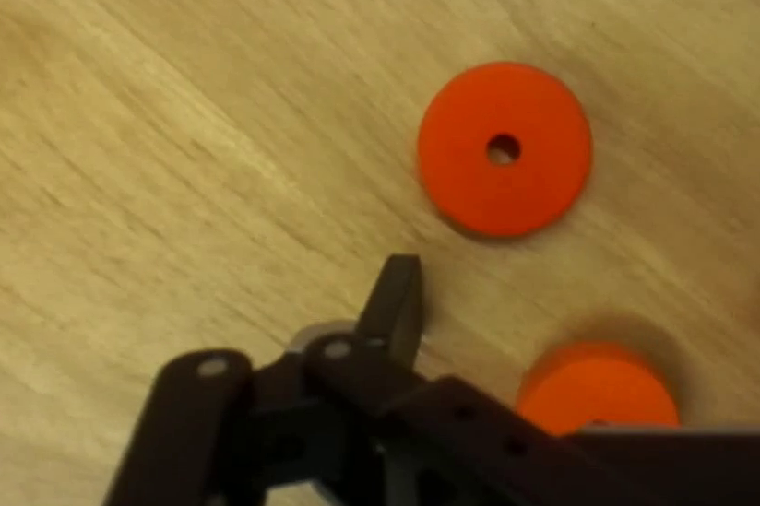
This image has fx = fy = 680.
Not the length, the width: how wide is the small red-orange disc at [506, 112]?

around 3.6 cm

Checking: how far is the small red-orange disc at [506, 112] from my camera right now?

around 13.9 cm

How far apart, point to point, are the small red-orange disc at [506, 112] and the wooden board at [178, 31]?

around 7.5 cm

